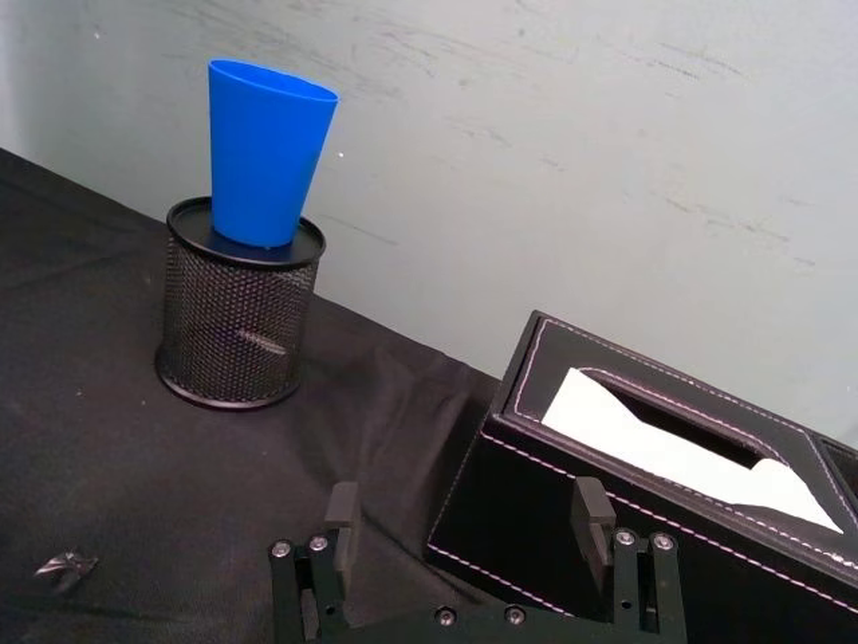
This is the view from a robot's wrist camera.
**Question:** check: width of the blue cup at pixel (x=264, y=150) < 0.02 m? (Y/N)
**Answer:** N

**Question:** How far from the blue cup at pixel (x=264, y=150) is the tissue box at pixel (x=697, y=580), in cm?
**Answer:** about 26.4 cm

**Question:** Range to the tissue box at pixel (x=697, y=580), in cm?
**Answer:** about 21.0 cm

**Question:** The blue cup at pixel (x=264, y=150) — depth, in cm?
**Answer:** about 24.7 cm

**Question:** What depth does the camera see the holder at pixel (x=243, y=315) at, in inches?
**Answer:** about 10.7 in

